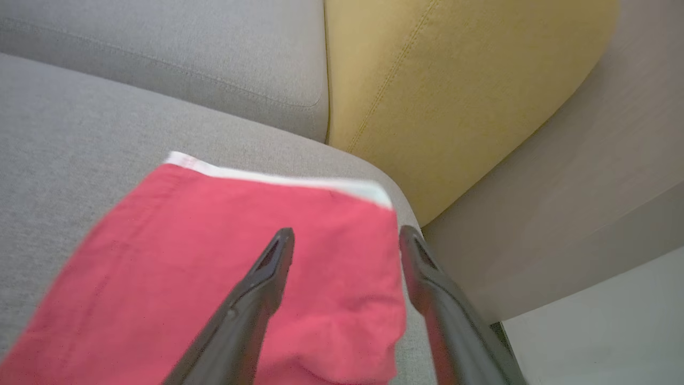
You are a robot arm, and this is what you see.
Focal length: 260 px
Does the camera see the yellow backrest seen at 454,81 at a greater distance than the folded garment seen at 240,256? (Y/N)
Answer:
Y.
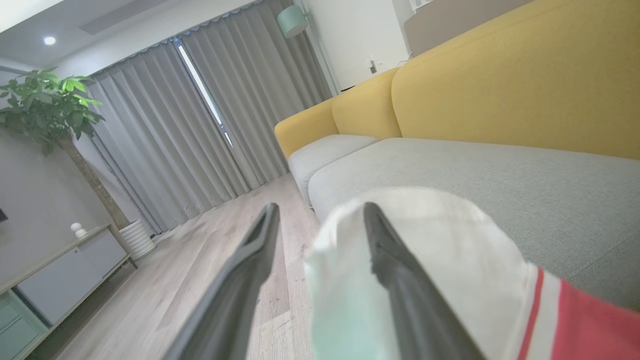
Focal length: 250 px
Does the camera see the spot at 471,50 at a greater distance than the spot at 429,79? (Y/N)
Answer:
N.
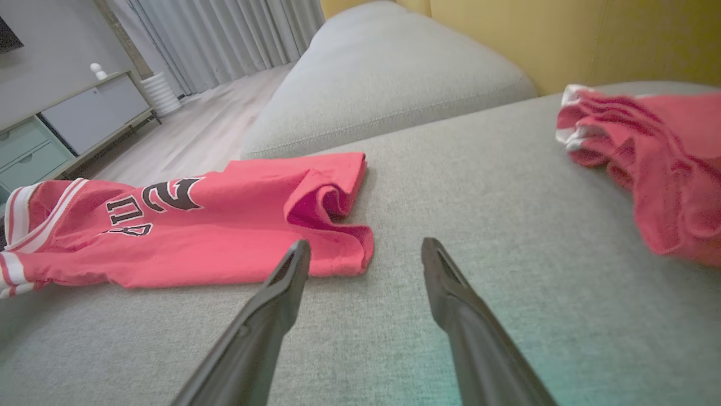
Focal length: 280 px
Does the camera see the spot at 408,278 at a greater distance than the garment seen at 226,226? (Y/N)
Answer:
N.
